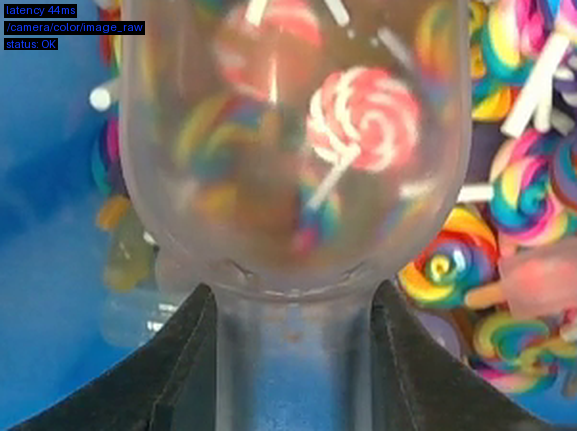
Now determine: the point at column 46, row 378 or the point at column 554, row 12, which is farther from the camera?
the point at column 46, row 378
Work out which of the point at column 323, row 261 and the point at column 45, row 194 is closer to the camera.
the point at column 323, row 261
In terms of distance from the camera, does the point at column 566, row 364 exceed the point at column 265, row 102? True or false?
true
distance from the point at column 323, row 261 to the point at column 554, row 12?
55 mm
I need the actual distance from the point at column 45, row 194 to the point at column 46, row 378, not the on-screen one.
40 mm
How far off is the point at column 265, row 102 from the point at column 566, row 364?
102 mm
